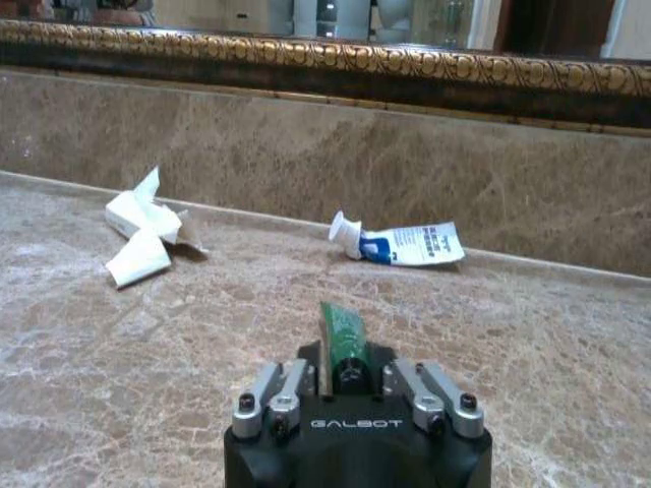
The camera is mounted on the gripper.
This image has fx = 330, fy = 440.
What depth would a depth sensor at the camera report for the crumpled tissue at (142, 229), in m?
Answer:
Looks like 0.342 m.
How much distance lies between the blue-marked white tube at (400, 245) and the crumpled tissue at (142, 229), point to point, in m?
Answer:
Approximately 0.279 m.
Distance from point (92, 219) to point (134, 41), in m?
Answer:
Around 0.192 m.
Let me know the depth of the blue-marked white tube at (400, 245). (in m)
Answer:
The blue-marked white tube at (400, 245) sits about 0.383 m away.
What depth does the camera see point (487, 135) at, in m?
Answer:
I'd say 0.390 m.
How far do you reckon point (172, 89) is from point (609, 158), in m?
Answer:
I'd say 0.553 m.
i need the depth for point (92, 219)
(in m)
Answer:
The depth is 0.422 m.
